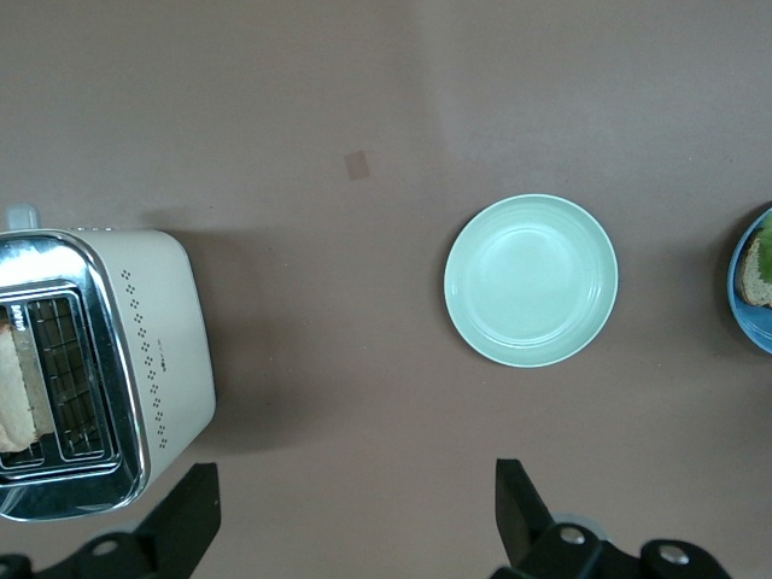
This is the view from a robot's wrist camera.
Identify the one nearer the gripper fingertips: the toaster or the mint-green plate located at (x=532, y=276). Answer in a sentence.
It's the toaster.
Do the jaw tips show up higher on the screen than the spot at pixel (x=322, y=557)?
Yes.
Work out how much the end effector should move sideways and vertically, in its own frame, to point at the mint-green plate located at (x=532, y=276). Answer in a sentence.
Go 17.7 cm to the right and 4.9 cm up.
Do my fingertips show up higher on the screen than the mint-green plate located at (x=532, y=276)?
No.
